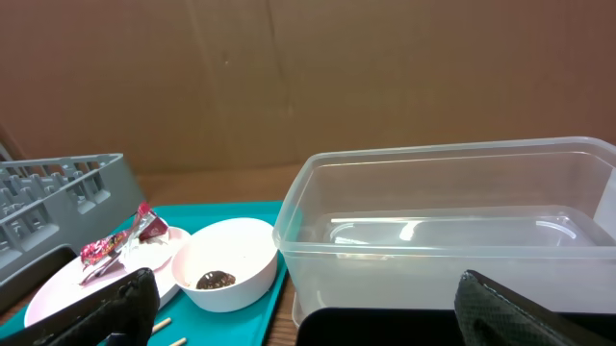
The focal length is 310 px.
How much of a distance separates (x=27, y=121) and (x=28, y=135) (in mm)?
39

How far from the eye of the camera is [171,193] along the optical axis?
63.2 centimetres

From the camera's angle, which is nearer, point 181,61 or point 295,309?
point 295,309

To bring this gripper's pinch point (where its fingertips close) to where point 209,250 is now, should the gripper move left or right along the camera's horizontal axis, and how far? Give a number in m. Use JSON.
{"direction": "left", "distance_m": 0.116}

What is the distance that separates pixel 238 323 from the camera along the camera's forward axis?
30.8 centimetres

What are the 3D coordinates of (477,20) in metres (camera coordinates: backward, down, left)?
(-0.481, -0.235, -0.268)

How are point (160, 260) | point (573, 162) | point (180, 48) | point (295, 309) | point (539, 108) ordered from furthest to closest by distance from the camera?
point (180, 48) > point (539, 108) > point (160, 260) > point (573, 162) > point (295, 309)

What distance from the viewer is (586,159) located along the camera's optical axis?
0.330 m

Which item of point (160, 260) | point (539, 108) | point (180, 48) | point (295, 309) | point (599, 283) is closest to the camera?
point (599, 283)

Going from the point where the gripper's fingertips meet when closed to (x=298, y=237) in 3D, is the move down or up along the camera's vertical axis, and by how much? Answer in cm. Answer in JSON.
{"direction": "down", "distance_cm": 3.2}

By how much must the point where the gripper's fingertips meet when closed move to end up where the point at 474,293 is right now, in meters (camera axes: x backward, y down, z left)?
(0.010, -0.001, -0.046)

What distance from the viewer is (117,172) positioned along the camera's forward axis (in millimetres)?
543

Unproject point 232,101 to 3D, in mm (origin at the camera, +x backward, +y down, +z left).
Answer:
(-617, -139, 144)

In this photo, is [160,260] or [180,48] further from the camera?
[180,48]

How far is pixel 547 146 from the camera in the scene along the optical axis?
1.116 feet

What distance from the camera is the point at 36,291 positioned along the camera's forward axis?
411mm

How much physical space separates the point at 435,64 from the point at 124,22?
0.574 m

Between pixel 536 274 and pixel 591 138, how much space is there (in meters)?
0.208

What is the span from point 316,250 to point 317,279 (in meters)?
0.035

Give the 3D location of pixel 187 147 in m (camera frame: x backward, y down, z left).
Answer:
(-0.687, -0.053, 0.260)

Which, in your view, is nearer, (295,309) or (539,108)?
(295,309)

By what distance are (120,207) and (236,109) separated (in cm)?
27.5

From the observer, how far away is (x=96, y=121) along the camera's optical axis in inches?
27.66

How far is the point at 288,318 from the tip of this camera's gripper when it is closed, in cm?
23.7

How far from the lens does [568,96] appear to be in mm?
504

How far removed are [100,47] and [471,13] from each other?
0.681 metres

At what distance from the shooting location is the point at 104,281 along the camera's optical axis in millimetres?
395
